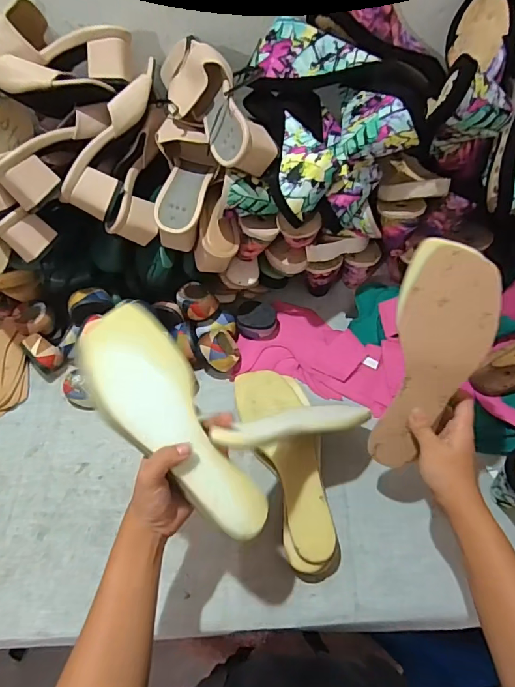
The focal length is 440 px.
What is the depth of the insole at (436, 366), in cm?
44.5
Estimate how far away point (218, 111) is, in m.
0.523
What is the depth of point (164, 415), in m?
0.390
